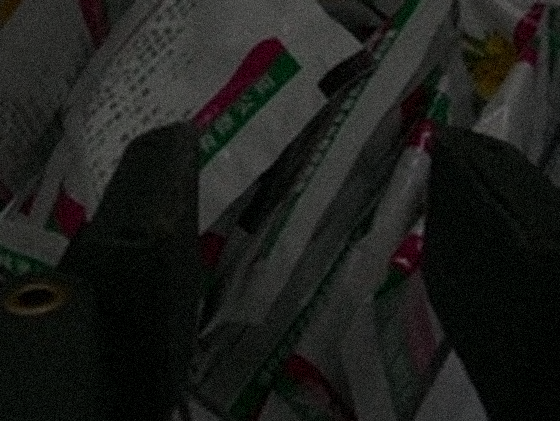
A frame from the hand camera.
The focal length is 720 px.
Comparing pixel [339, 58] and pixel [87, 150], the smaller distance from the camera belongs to pixel [339, 58].
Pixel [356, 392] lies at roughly one hundred twenty-four millimetres from the camera.
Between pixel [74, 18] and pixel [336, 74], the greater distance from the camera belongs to pixel [74, 18].
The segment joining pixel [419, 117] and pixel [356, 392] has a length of fifty-one millimetres.
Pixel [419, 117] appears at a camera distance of one hundred thirty-six millimetres.
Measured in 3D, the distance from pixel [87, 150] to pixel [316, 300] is seventy-seven millimetres.
